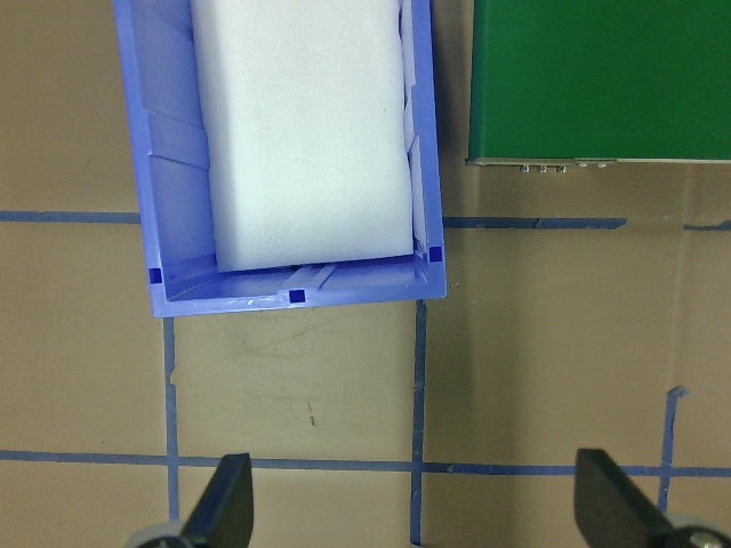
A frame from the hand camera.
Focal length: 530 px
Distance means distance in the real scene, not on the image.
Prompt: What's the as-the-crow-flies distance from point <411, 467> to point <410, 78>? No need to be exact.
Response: 0.36 meters

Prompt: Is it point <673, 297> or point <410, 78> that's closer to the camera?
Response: point <410, 78>

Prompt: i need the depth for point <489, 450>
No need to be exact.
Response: 0.51 meters

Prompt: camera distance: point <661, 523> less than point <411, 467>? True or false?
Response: true

